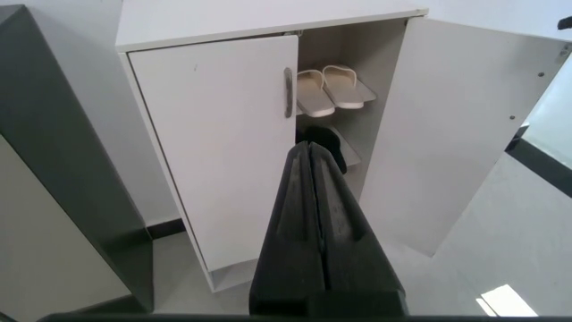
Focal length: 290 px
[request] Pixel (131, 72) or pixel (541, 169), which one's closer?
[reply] pixel (131, 72)
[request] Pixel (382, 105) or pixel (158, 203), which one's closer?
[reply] pixel (382, 105)
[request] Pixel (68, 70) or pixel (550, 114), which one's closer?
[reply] pixel (68, 70)
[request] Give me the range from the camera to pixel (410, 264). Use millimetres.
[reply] ~1020 millimetres
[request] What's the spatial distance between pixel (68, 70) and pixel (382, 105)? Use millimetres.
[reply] ~776 millimetres
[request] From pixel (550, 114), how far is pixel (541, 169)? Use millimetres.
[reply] ~256 millimetres
